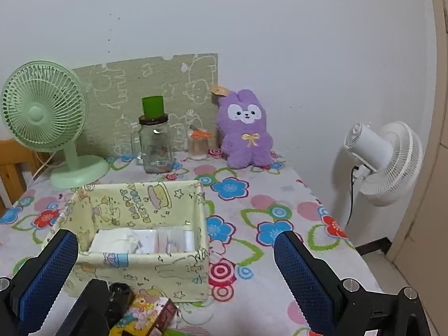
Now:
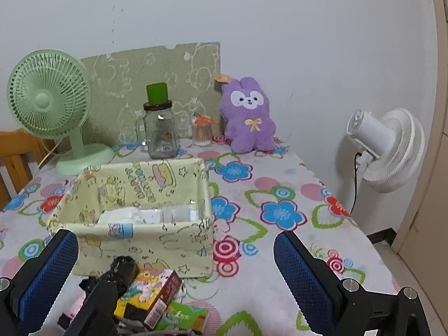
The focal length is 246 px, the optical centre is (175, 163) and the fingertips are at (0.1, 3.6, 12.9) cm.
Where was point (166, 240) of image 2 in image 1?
[162, 269]
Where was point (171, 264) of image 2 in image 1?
[167, 290]
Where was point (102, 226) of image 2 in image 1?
[97, 255]
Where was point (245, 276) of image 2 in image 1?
[240, 300]
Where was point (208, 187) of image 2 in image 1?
[204, 207]
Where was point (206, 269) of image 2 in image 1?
[201, 295]
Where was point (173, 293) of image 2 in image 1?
[169, 320]
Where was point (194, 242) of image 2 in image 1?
[189, 271]
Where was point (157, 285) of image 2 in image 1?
[153, 313]
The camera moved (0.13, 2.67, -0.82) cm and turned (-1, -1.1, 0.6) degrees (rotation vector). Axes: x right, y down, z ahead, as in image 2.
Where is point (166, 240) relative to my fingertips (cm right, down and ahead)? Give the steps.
Match in image 1: (162, 269)
Lens distortion: too large to triangulate
Estimated depth ≈ 25.7 cm
Right of the camera ≈ -1.0 cm
Down from the camera ≈ 8.3 cm
Offset = (right, down, depth) - fingertips = (-1.0, 8.3, 25.7) - (0.1, 3.6, 12.9) = (-1.1, 4.7, 12.8) cm
Between the fingers? no
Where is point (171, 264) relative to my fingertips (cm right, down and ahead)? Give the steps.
Match in image 1: (167, 290)
Lens distortion: too large to triangulate
Estimated depth ≈ 27.7 cm
Right of the camera ≈ -0.4 cm
Down from the camera ≈ 12.1 cm
Offset = (right, down, depth) - fingertips = (-0.4, 12.1, 27.7) - (0.1, 3.6, 12.9) = (-0.5, 8.5, 14.8) cm
Between the fingers? no
